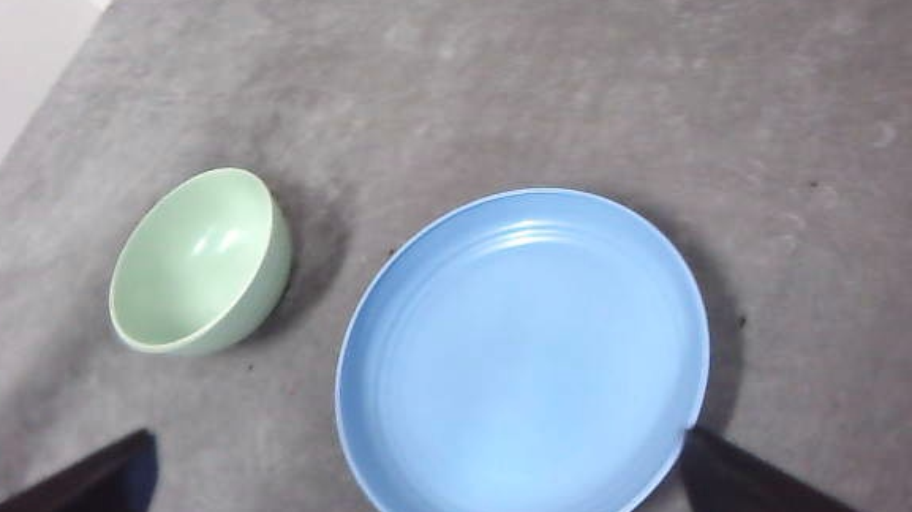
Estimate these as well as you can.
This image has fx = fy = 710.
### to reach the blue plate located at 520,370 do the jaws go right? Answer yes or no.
Yes

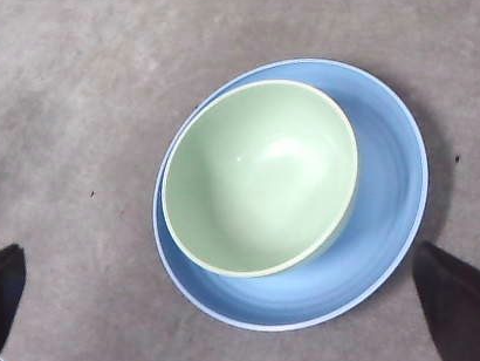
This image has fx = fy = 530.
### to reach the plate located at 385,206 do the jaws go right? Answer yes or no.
Yes

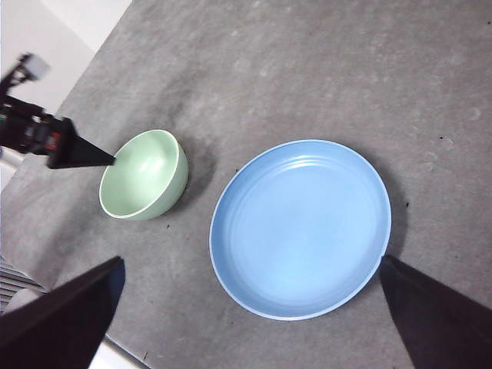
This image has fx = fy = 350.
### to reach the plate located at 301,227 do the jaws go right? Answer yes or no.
Yes

